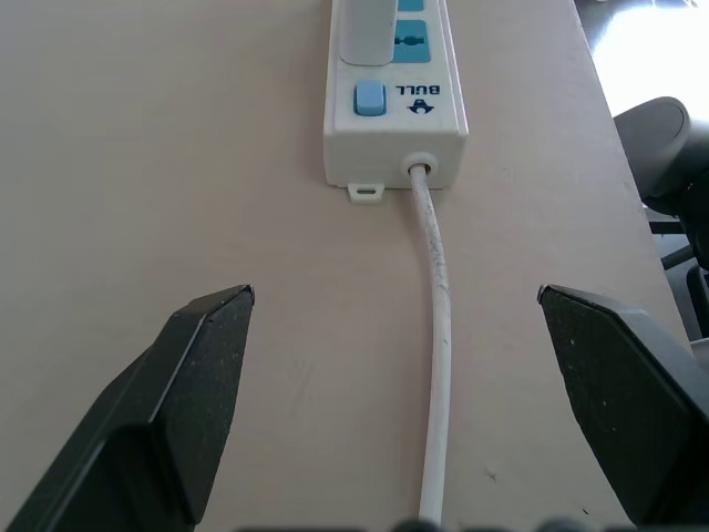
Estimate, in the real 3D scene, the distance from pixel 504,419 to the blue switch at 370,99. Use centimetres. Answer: 12.9 centimetres
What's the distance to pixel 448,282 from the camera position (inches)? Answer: 6.9 inches
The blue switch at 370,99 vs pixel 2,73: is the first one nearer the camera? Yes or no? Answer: Yes
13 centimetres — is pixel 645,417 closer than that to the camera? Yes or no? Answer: Yes
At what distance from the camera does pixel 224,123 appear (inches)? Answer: 8.5 inches
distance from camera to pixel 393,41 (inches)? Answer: 7.1 inches
